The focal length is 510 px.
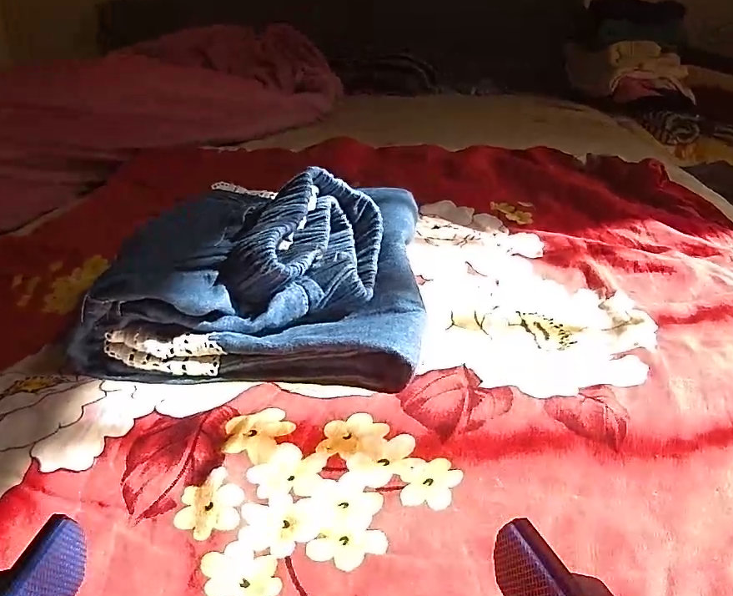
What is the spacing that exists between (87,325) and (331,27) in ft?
6.599

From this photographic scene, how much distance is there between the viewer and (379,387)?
22.8 centimetres

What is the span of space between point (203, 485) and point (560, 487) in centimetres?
13.9

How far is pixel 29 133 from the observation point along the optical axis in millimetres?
617

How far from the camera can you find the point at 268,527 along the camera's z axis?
0.165m

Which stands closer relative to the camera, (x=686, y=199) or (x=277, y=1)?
(x=686, y=199)

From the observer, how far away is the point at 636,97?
55.91 inches

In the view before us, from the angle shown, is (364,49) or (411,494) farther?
(364,49)

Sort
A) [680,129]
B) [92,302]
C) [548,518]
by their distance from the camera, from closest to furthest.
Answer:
[548,518], [92,302], [680,129]

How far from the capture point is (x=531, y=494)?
176 millimetres

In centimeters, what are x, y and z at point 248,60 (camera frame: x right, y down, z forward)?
(-26.1, -58.6, 113.3)

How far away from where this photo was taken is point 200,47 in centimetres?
109.1

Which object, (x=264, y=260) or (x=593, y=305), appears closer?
(x=264, y=260)

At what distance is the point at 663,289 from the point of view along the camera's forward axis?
1.059ft

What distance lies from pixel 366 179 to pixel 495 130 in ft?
1.837

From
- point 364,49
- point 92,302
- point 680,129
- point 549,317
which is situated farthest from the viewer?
point 364,49

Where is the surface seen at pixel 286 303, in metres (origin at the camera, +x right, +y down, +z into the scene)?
(-0.039, 0.002, 0.250)

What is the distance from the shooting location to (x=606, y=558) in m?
0.149

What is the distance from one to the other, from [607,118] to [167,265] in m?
1.449

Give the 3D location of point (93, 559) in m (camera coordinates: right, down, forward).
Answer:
(-0.097, 0.093, 0.148)

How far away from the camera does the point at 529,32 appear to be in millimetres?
1800

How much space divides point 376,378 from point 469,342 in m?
0.064

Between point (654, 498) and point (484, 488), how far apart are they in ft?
0.237
